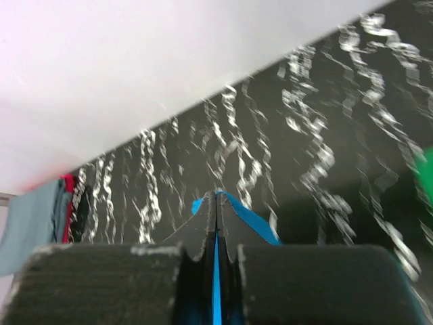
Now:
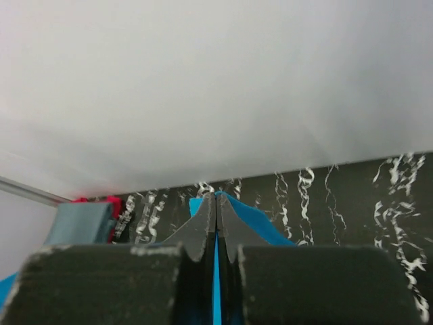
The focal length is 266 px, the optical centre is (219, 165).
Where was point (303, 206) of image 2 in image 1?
[230, 116]
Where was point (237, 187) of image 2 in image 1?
[174, 123]
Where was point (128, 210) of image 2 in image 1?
[82, 181]
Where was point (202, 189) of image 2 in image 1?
[145, 137]
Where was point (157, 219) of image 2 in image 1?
[109, 177]
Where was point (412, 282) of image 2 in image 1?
[319, 138]
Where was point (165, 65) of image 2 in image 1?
out of view
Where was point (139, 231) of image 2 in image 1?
[95, 194]
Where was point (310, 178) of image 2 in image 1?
[232, 92]
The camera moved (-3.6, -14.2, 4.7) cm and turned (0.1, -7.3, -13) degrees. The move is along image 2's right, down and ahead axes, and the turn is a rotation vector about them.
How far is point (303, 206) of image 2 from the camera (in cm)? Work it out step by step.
In image 1: (230, 116)
Lens distortion: small
With the camera's turn undone = (230, 116) rotated by (-0.1, 7.3, 13) degrees = (275, 123)
Disparity in y = 123 - 206 = -83 px
Pixels from centre = 123 - 165 = -42 px
Depth = (focal length * move down - pixels from centre * move ahead) / disparity = (266 * (-14.2) - (-42) * 4.7) / (-83) = (-3777.2 - (-197.4)) / (-83) = -3579.8 / (-83) = 43.1 cm
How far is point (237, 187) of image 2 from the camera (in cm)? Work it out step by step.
In image 1: (174, 123)
Lens distortion: small
With the camera's turn undone = (174, 123) rotated by (-0.1, 7.3, 13) degrees = (218, 119)
Disparity in y = 119 - 187 = -68 px
Pixels from centre = 119 - 165 = -46 px
Depth = (focal length * move down - pixels from centre * move ahead) / disparity = (266 * (-14.2) - (-46) * 4.7) / (-68) = (-3777.2 - (-216.2)) / (-68) = -3561 / (-68) = 52.4 cm
